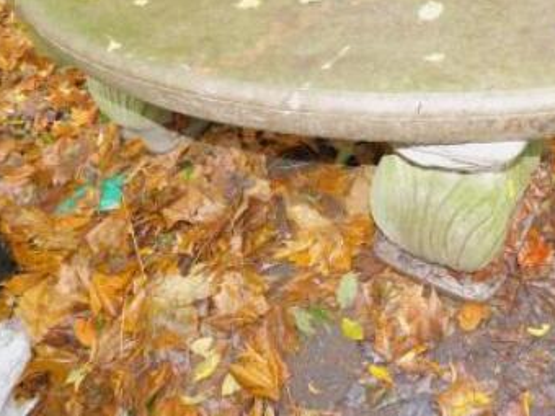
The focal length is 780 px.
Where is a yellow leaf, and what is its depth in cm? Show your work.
Position in the image: (260, 369)
Edges: (255, 338), (270, 398)
Span in the image = √((270 - 255)² + (398 - 338)²) = 62 px
True span ≈ 10.4 cm
Depth = focal length · true span / span in the image = 780 · 10.4 / 62 = 130.8 cm
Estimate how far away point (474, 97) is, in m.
0.961
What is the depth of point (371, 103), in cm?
98.1
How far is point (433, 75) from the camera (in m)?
0.997
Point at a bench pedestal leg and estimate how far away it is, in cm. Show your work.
Position in the image: (448, 211)
Edges: (381, 230), (528, 185)
Span in the image = √((528 - 381)² + (230 - 185)²) = 154 px
True span ≈ 24.0 cm
Depth = focal length · true span / span in the image = 780 · 24.0 / 154 = 121.6 cm
